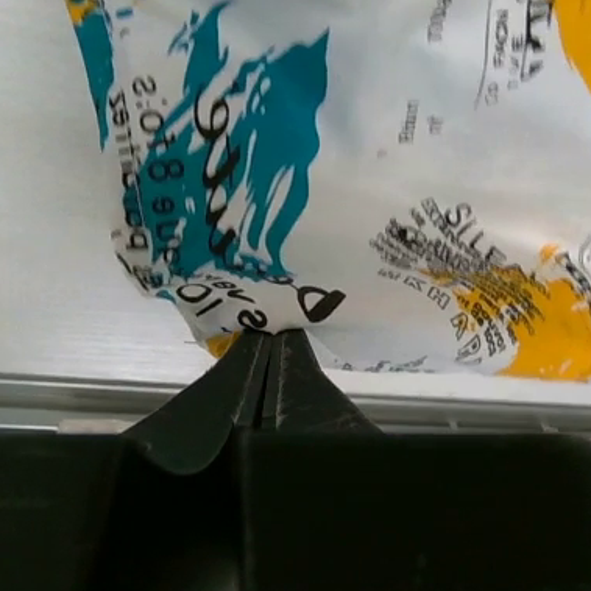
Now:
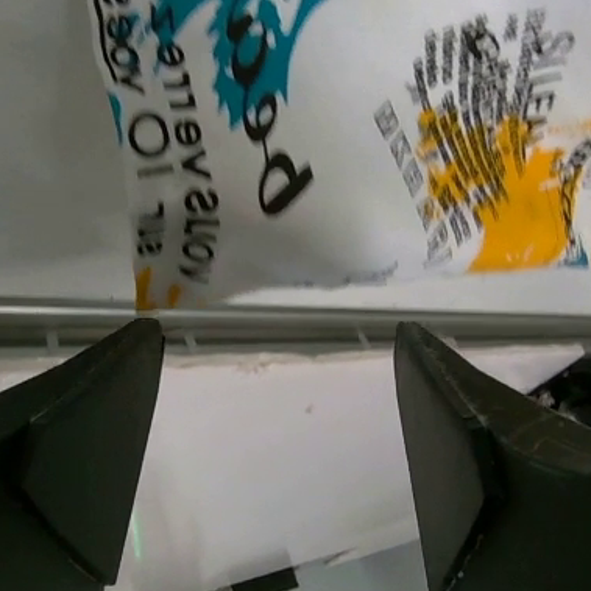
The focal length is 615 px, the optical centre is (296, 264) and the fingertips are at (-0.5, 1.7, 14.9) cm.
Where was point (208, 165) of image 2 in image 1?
[248, 295]
